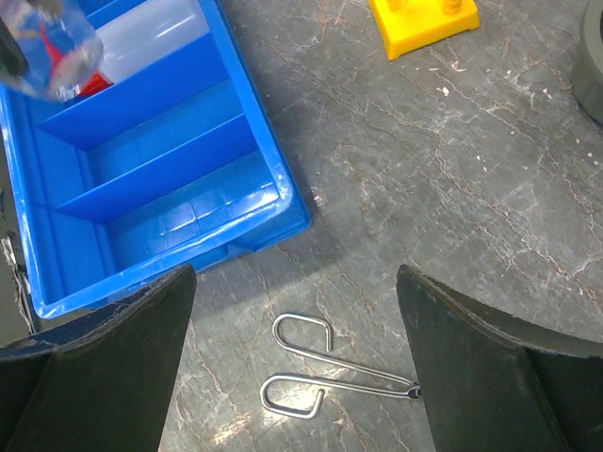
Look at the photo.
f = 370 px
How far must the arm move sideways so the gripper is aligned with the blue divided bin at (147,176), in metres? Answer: Left by 0.12 meters
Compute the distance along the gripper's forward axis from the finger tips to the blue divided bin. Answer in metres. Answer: 0.15 meters
